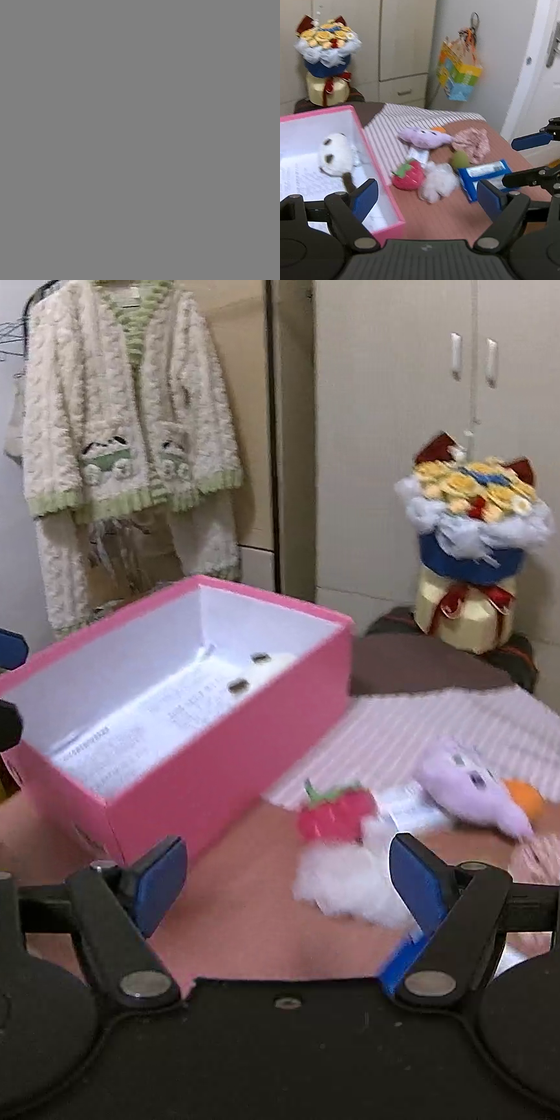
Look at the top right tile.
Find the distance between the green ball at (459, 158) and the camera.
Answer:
It's 0.448 metres away.
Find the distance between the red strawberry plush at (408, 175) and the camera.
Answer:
It's 0.387 metres away.
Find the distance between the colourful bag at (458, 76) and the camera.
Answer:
It's 0.920 metres away.
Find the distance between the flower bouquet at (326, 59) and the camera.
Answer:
It's 0.669 metres away.
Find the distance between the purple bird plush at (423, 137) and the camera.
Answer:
It's 0.449 metres away.
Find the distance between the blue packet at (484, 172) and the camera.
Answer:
It's 0.439 metres away.
